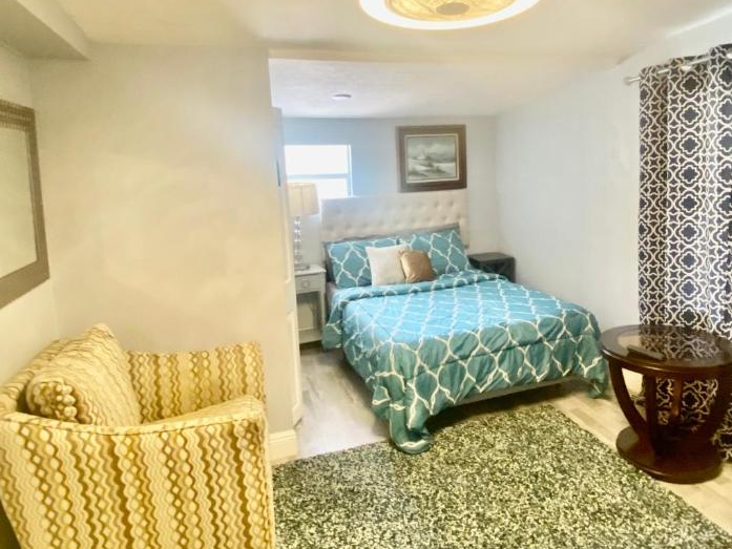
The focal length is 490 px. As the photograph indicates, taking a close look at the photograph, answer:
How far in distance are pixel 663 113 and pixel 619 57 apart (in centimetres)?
55

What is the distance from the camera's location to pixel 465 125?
15.5 ft

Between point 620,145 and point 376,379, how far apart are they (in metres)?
2.13

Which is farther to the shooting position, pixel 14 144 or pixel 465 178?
pixel 465 178

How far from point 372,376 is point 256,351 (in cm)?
78

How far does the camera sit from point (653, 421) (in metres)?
2.37

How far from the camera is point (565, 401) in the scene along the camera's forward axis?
3.15m

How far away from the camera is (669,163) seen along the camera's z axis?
8.21 ft

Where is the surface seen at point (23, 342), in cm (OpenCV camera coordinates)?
(-134, 25, 218)

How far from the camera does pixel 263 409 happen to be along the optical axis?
85.6 inches

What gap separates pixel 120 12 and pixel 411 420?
2330mm

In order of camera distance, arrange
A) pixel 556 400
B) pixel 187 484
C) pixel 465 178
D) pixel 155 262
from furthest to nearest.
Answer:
pixel 465 178
pixel 556 400
pixel 155 262
pixel 187 484

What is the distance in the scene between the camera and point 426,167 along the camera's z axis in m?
4.73

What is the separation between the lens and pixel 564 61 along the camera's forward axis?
284cm

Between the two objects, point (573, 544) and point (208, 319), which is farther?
point (208, 319)

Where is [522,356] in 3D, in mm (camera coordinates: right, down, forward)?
(952, 484, 2947)

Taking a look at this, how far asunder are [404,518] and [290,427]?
89 centimetres

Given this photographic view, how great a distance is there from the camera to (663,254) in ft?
8.72

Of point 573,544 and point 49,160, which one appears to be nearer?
point 573,544

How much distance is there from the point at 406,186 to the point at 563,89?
1.70m

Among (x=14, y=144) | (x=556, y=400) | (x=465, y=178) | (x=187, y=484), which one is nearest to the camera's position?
(x=187, y=484)

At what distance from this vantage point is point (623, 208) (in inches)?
120

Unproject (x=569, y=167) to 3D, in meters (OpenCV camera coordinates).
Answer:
(1.58, -0.83, 3.60)
